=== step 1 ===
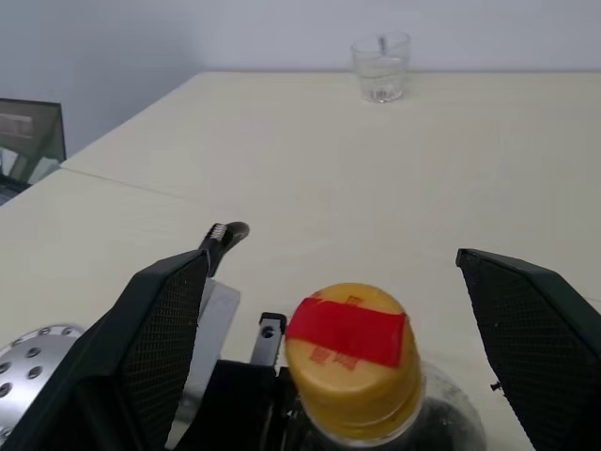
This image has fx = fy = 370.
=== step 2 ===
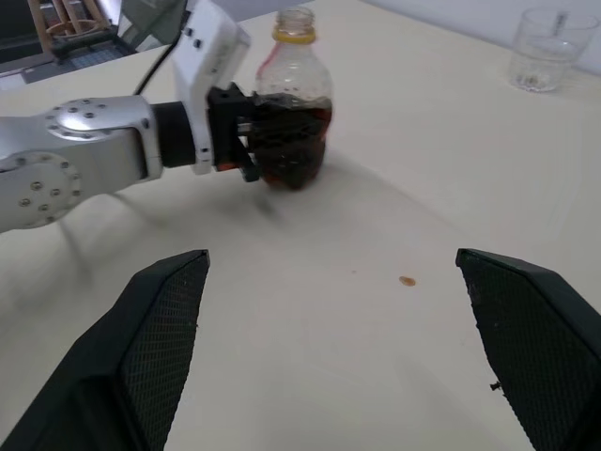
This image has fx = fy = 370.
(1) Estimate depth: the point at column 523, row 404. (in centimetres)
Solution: About 7.3 cm.
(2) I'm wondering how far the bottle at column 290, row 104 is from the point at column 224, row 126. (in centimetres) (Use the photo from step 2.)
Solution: Just about 5.6 cm.
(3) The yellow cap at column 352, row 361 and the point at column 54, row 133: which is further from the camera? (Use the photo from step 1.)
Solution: The point at column 54, row 133 is the more distant one.
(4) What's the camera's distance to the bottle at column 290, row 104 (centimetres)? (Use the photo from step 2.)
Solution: 30.0 cm or so.
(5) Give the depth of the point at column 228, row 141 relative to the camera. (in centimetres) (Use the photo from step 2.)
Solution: The camera is 29.7 cm from the point at column 228, row 141.
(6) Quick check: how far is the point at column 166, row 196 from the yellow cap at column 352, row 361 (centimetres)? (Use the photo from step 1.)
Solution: Around 48.6 cm, point to point.
